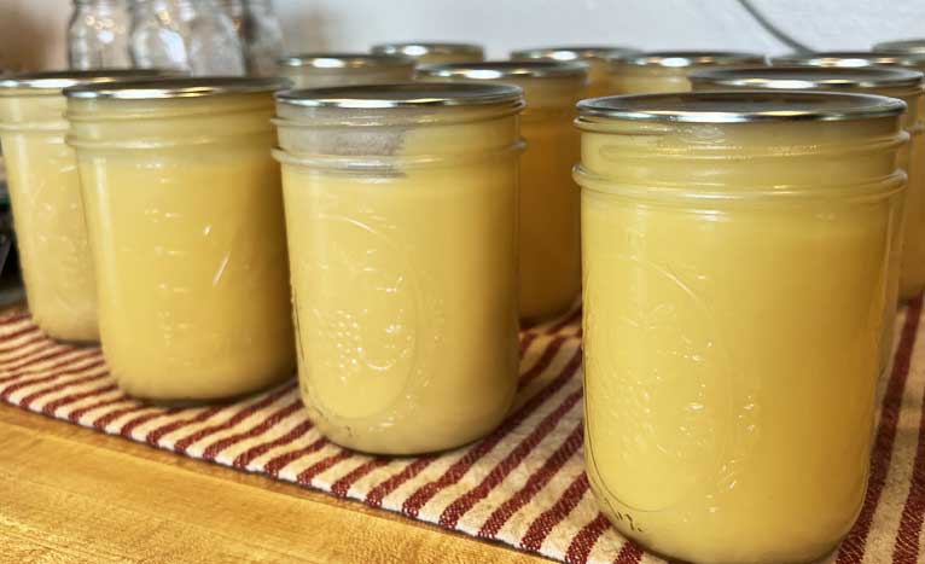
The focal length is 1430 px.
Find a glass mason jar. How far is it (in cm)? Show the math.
Location: (401, 259)
Edge pixels: (394, 85), (412, 451)
Apparent size = √((412 - 394)² + (451 - 85)²) = 366 px
Real size ≈ 11.6 cm
Depth = focal length × real size / apparent size = 1430 × 11.6 / 366 = 45.3 cm
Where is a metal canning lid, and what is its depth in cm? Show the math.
Location: (742, 108)
Edge pixels: (577, 105), (903, 105)
Apparent size = 903 - 577 = 326 px
Real size ≈ 9.0 cm
Depth = focal length × real size / apparent size = 1430 × 9.0 / 326 = 39.5 cm
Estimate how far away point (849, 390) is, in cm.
39.2
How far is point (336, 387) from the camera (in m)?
0.47
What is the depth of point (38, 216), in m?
0.57
